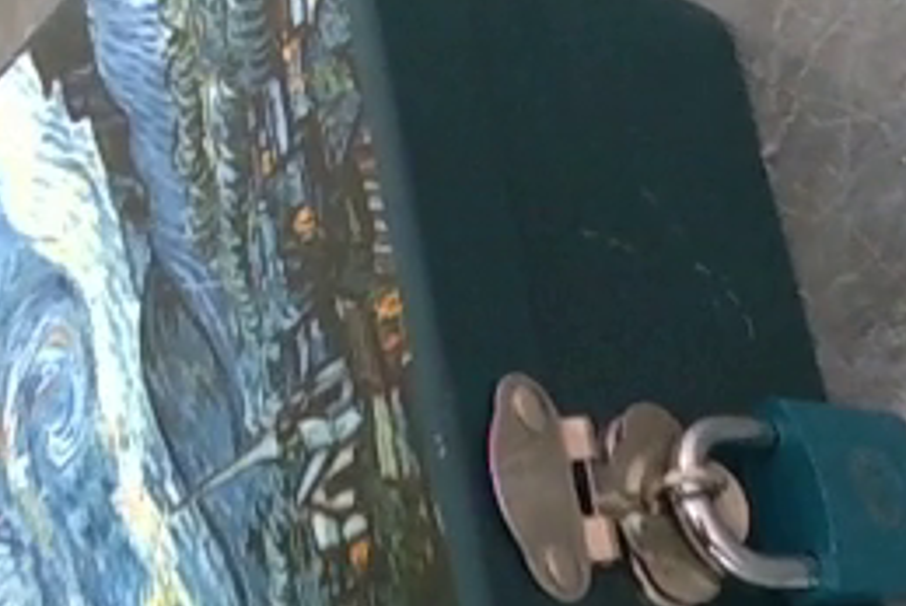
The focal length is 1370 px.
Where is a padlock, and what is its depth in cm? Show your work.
Location: (848, 513)
Endpoints: (811, 404), (811, 604)
Span in pixels = 604 - 404 = 200 px
True span: about 2.4 cm
Distance from the camera = focal length * true span / span in pixels = 1370 * 2.4 / 200 = 16.4 cm
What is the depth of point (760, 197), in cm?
19.0
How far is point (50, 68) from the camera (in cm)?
17.9
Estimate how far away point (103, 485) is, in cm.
16.5
